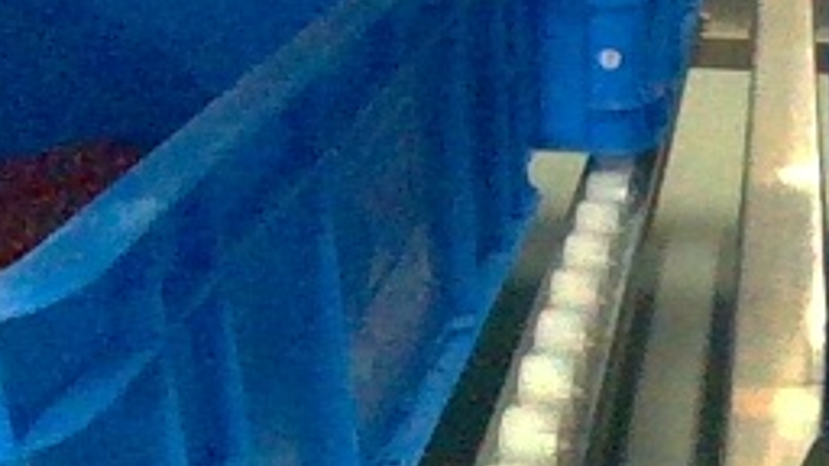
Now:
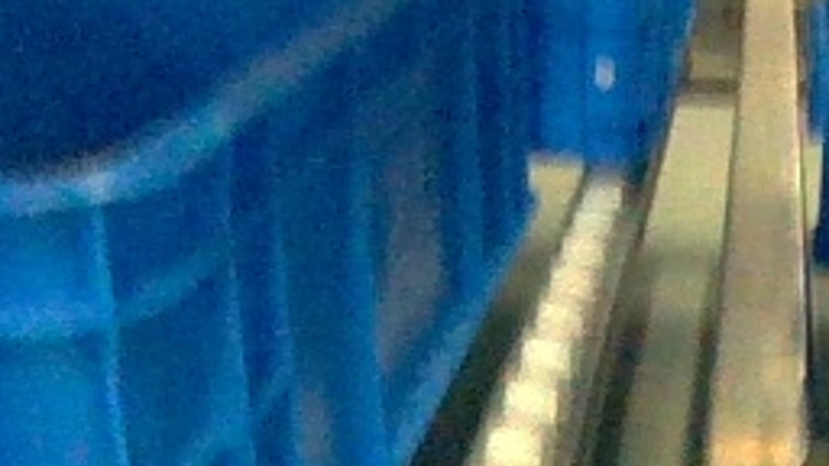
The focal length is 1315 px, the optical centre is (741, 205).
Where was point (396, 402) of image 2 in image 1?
[378, 449]
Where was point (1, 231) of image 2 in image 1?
out of view
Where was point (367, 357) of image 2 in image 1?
[342, 412]
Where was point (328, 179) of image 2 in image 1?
[290, 228]
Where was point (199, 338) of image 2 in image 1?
[130, 444]
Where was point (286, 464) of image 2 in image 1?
out of view
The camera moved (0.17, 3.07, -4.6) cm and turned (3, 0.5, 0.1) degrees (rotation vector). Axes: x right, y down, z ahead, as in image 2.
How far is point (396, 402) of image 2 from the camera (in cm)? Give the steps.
Match in image 1: (378, 449)
Lens distortion: small
Corrected for the turn = (378, 449) rotated by (-3, -0.5, -0.1) degrees = (362, 522)
Shift in y = 522 - 402 = 120 px
Pixels from centre = 522 - 205 = 317 px
Depth = (focal length * move down - pixels from centre * move ahead) / shift = (1315 * 3.07 - 317 * (-4.6)) / 120 = (4037.05 - (-1458.2)) / 120 = 5495.25 / 120 = 45.8 cm
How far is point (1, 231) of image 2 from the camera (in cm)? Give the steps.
Match in image 1: out of view, so can't triangulate
Depth by eye ~ 25.3 cm
